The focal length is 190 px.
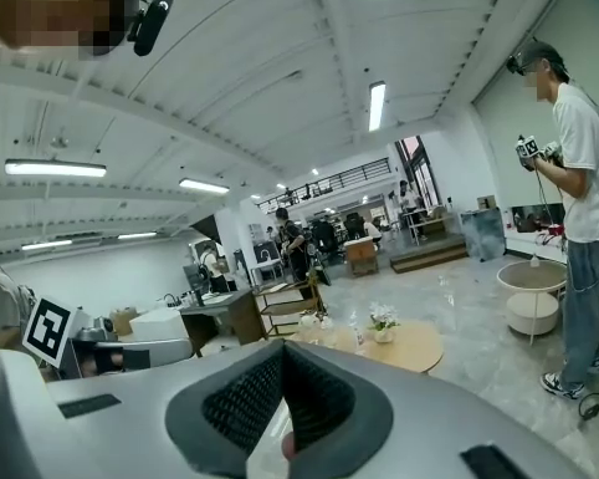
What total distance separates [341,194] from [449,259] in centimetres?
302.5

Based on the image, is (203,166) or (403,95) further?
(203,166)

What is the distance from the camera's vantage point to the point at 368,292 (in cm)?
300.4

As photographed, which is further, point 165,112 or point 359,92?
point 359,92

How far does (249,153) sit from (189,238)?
3533mm

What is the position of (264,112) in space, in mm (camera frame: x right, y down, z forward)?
(-483, -1817, 2381)

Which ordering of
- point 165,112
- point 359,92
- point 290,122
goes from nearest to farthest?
1. point 165,112
2. point 359,92
3. point 290,122

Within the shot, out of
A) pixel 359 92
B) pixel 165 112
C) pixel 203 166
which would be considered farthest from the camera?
pixel 203 166

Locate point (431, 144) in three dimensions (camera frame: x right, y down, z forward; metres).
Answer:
(3.219, -2.315, 3.821)

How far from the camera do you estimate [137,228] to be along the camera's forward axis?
4.135 m

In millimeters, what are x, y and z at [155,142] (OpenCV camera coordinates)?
(-1992, -1402, 2074)

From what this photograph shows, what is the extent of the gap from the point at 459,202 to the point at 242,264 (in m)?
5.604

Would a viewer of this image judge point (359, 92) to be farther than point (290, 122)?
No

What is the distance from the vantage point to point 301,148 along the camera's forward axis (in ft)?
12.270

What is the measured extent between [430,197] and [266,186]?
173.03 inches

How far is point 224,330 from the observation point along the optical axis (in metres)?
2.243

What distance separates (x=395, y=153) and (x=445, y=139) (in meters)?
1.538

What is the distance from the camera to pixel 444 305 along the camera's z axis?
182.8 centimetres

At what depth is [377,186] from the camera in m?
4.858

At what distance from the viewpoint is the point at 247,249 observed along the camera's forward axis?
496.6 centimetres

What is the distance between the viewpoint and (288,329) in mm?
2161

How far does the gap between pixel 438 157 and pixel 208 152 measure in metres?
4.947

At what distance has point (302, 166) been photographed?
14.826ft
